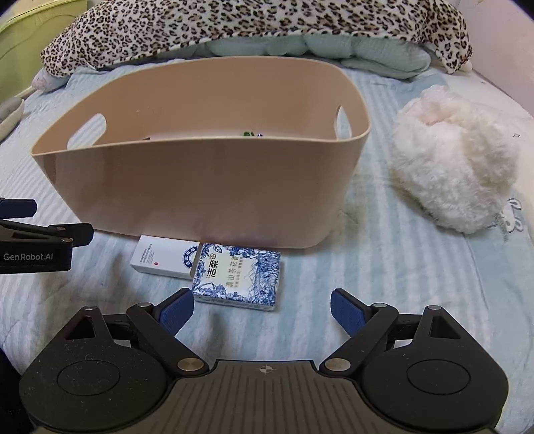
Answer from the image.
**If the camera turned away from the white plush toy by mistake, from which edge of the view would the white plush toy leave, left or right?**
right

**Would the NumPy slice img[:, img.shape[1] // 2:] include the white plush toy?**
yes

